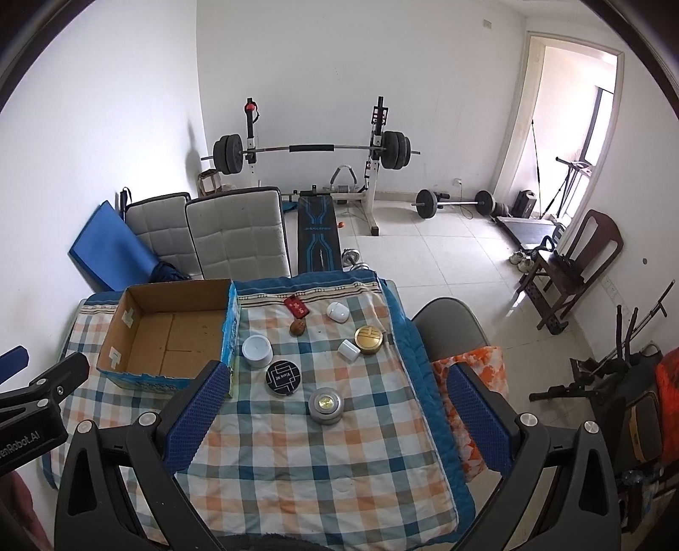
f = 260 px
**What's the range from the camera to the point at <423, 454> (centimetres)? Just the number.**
43.2

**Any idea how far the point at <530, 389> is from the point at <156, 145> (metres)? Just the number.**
2.870

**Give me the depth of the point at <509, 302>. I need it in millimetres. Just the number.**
1712

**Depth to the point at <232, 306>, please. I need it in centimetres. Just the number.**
57.2

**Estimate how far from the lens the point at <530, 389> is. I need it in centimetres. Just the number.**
119.5

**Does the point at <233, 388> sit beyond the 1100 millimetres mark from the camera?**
No.

